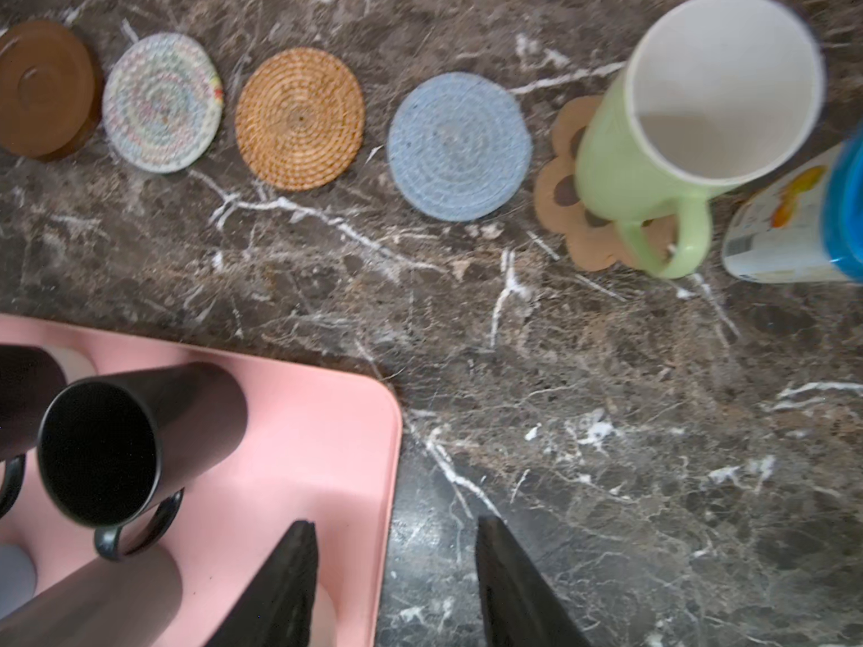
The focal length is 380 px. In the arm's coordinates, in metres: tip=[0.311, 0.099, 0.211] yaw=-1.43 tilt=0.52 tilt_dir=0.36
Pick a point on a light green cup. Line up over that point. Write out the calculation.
Light green cup: pixel (634, 159)
Spot straight below the gripper: (424, 404)
Offset right in the picture: about 0.107 m
Offset up in the picture: about 0.129 m
Picture right, in the arm's axes = (cos(yaw), sin(yaw)) = (cos(-1.43), sin(-1.43)) = (0.140, -0.990)
Picture up, in the arm's axes = (-sin(yaw), cos(yaw)) = (0.990, 0.140)
Move = offset right * picture right + offset up * picture up = 0.107 * (0.140, -0.990) + 0.129 * (0.990, 0.140) = (0.143, -0.088) m
New position = tip + move = (0.311, 0.099) + (0.143, -0.088) = (0.454, 0.011) m
Length of the move = sqrt(0.143^2 + (-0.088)^2) = 0.168 m
Lined up already (within 0.02 m)? 0.168 >= 0.02, so no
